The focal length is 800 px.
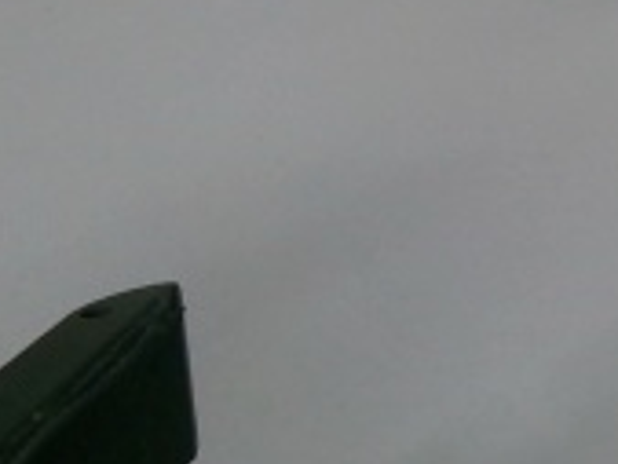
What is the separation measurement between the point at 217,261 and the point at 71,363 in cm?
9.8

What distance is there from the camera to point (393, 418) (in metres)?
0.15

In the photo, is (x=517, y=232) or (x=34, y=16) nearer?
(x=517, y=232)

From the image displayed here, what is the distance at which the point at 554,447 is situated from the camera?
0.456 feet

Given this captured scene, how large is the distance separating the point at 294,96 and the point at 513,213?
0.218 ft

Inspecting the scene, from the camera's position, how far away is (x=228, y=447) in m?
0.15

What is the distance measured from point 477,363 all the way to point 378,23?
0.11 m

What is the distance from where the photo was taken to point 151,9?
0.24 m

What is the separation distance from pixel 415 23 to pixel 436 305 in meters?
0.10

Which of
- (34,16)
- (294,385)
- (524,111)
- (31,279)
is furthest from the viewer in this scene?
(34,16)

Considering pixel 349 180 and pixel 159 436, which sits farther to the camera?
pixel 349 180

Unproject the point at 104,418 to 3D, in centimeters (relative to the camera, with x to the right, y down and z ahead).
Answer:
(-1.9, 1.8, 7.8)

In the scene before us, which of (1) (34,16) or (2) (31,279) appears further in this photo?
(1) (34,16)

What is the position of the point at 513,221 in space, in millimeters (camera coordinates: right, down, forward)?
(46, -3, 176)

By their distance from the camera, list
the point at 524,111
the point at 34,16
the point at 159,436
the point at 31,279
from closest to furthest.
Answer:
the point at 159,436
the point at 31,279
the point at 524,111
the point at 34,16

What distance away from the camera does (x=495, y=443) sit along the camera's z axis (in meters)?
0.14

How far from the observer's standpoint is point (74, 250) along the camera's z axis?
18.2 cm

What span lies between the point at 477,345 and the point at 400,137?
2.47 inches

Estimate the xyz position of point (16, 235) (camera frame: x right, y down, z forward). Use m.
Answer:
(-0.062, 0.001, 0.187)

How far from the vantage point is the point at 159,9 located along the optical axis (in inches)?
9.40

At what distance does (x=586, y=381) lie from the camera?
0.15 meters

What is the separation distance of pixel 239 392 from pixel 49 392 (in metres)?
0.08

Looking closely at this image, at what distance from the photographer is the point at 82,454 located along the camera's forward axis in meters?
0.07
